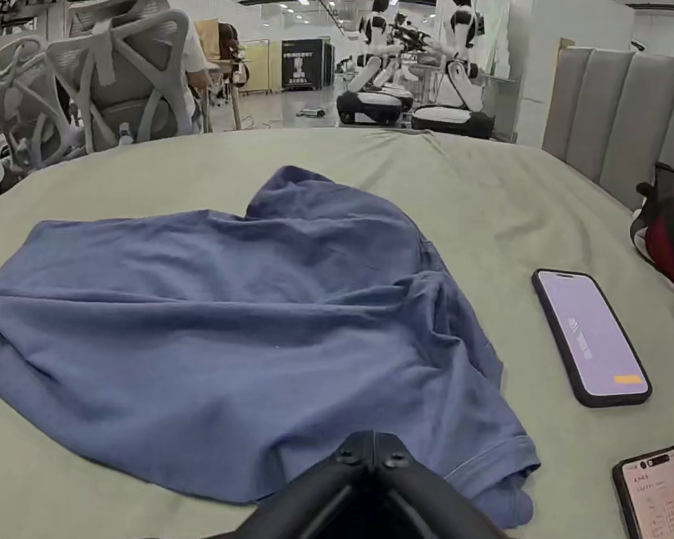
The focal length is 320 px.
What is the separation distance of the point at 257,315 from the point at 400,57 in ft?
11.98

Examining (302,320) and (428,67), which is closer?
(302,320)

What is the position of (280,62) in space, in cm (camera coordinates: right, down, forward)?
(-128.6, -430.2, 584.9)

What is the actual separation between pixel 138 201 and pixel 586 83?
1.01 meters

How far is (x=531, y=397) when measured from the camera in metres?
0.18

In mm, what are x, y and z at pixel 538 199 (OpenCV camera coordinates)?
(329, -122, 459)

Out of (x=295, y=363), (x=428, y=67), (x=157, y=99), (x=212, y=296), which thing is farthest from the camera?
(x=428, y=67)

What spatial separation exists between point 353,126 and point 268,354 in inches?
139.03

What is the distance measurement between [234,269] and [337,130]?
2.308 ft

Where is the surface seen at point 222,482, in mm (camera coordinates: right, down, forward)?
(-65, 110, 141)

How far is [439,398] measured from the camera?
16.8cm

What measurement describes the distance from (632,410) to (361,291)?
23.6 centimetres

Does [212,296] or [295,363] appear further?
[212,296]

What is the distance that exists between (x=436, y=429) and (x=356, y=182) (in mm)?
406

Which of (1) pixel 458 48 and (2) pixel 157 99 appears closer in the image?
(2) pixel 157 99

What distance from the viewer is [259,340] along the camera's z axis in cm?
21.3

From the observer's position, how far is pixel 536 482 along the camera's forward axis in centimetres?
13.2

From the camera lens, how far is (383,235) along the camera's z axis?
293 mm

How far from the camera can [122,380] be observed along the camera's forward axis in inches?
7.27

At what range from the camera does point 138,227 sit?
37.9 cm

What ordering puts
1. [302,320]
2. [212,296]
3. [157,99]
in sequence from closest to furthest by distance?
[302,320] → [212,296] → [157,99]

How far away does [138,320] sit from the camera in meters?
0.23

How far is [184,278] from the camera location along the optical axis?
0.29 metres
